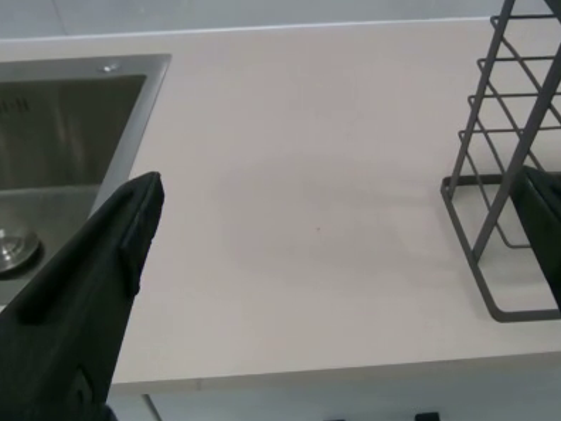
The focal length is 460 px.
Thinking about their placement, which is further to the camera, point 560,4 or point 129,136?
point 129,136

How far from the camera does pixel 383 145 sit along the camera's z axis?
1.560 ft

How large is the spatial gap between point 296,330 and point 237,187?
16.1cm

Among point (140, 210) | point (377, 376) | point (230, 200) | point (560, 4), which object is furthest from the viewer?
point (230, 200)

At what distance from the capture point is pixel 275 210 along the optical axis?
414 millimetres

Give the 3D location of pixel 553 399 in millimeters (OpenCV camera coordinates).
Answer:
(231, 160, 378)

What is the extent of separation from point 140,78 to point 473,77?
422 millimetres

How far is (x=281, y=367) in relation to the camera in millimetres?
307

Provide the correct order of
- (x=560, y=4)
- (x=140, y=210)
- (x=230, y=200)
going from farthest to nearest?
1. (x=230, y=200)
2. (x=560, y=4)
3. (x=140, y=210)

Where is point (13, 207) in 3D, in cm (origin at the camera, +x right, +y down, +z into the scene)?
(-36.5, -0.4, 65.8)

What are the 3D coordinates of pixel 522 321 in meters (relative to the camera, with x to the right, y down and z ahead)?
(0.172, 0.079, 0.321)

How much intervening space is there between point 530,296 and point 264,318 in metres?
0.20

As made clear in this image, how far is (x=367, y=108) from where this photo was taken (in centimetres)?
52.9

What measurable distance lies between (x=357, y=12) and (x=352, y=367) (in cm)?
58.5

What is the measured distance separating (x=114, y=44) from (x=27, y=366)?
0.69 m

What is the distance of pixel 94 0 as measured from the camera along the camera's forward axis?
68.2 cm

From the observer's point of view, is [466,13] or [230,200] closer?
[230,200]

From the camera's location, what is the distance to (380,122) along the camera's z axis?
1.660ft

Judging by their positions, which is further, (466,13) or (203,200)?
(466,13)

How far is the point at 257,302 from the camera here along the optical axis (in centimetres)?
34.6

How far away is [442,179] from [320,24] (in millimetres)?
388

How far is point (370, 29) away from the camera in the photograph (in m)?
0.69

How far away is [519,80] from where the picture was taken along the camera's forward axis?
568 millimetres
